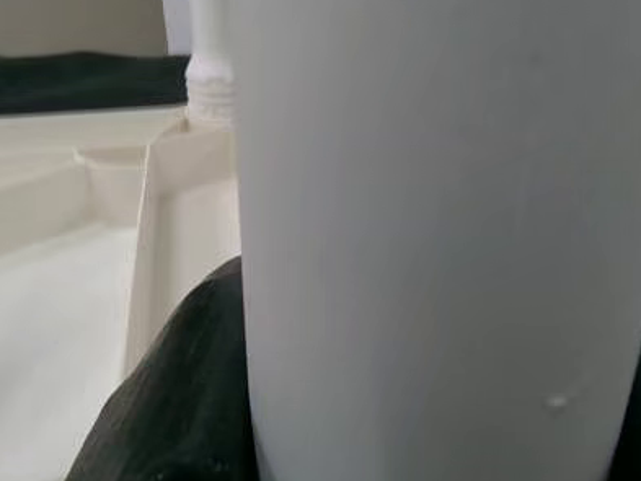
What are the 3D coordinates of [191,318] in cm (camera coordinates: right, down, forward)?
(-1.4, 0.8, 7.3)

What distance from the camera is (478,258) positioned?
0.171 feet

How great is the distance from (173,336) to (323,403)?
0.069ft

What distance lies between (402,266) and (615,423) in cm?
2.6

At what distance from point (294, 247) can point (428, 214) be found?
0.012m

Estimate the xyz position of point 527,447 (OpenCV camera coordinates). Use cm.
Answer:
(1.8, 1.8, 5.6)

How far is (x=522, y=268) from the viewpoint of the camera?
5.2cm

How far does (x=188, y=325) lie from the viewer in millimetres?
72

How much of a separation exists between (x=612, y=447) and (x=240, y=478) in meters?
0.034

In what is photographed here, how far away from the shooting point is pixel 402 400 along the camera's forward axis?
55 millimetres

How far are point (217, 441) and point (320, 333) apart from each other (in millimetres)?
14

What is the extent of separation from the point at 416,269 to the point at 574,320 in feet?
0.047

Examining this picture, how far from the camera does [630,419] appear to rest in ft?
0.198

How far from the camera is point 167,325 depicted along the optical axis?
0.246ft

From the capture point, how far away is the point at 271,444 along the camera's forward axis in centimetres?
6.3

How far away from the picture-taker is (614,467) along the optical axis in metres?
0.062

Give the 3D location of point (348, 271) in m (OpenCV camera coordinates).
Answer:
(0.002, 0.002, 0.054)

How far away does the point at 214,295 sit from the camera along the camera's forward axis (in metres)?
0.076
